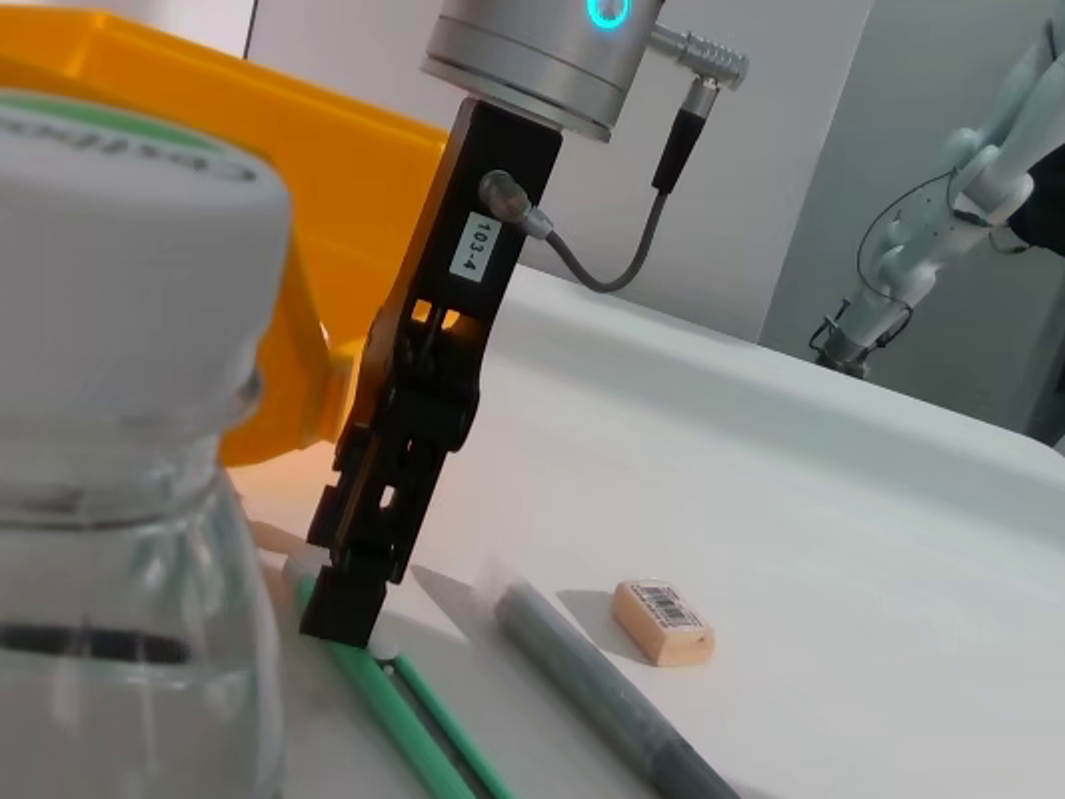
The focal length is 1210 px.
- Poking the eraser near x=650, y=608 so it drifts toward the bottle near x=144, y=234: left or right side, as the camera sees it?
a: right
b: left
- a: right
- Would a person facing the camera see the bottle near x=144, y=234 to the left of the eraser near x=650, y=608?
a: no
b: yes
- a: no
